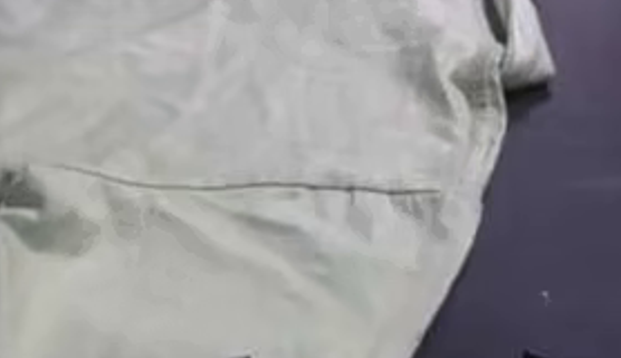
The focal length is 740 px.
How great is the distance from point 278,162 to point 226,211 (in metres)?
0.037

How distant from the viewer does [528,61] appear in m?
0.361

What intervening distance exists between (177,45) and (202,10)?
4.2 cm

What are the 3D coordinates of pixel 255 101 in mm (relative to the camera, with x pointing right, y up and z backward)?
(-27, 38, -370)

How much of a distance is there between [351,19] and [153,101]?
123 mm

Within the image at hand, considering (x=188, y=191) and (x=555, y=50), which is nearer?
(x=188, y=191)

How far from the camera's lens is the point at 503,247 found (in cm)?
28.6

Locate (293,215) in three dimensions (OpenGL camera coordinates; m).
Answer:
(-0.006, -0.015, -0.301)

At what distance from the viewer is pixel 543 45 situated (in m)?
0.375

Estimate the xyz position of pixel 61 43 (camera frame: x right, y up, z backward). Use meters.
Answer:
(-0.140, 0.076, -0.425)

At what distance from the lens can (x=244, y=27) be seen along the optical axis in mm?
424

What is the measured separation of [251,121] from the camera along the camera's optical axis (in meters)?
0.357

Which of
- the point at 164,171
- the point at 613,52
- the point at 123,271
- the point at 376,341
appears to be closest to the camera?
the point at 376,341

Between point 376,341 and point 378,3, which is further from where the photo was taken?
point 378,3

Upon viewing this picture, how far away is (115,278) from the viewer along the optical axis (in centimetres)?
28.6

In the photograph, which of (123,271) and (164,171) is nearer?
(123,271)

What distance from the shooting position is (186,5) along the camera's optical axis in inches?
17.78

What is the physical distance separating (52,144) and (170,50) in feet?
0.295

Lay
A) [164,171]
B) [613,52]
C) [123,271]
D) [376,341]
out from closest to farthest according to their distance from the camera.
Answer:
[376,341] < [123,271] < [164,171] < [613,52]

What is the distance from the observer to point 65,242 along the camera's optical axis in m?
0.297

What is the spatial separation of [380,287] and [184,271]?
76mm

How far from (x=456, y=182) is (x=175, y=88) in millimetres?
157

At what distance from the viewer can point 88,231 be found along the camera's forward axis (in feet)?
0.985
